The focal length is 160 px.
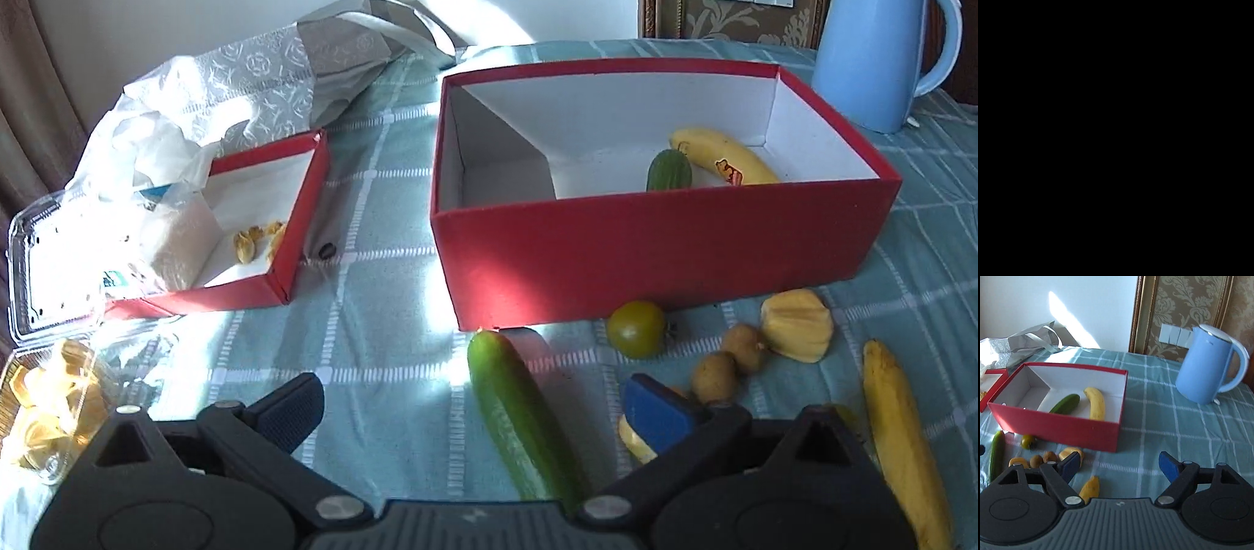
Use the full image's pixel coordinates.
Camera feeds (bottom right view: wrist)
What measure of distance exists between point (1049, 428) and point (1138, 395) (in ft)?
0.90

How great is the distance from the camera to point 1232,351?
330mm

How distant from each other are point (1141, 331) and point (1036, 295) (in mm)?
623

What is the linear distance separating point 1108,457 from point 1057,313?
787 millimetres

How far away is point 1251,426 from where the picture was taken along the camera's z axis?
40.5 centimetres

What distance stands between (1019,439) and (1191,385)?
19.81 inches

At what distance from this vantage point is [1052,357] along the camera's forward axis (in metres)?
0.59

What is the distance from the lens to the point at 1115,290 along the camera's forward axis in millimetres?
571

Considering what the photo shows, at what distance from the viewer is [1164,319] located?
58.0 cm

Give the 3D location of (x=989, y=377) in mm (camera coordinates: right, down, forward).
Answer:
(-526, -149, 478)

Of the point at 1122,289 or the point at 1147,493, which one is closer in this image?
the point at 1147,493

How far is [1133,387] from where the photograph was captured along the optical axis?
1.590ft

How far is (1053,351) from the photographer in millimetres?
604

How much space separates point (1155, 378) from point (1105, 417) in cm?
24.8

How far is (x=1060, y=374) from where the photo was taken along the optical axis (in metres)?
0.41

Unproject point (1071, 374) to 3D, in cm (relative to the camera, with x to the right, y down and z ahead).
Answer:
(-12.3, -10.3, 40.7)

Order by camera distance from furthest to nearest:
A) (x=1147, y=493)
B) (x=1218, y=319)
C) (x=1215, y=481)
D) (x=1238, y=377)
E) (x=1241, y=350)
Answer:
(x=1218, y=319)
(x=1238, y=377)
(x=1241, y=350)
(x=1147, y=493)
(x=1215, y=481)

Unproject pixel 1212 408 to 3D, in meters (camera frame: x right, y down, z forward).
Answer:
(0.315, -0.016, 0.450)

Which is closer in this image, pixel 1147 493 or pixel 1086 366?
pixel 1147 493

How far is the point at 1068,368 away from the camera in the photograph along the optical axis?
39.4 cm

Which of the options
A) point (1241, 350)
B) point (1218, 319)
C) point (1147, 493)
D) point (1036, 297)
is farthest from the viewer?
point (1036, 297)

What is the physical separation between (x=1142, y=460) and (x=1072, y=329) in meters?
0.76

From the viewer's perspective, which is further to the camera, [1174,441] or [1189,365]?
[1189,365]
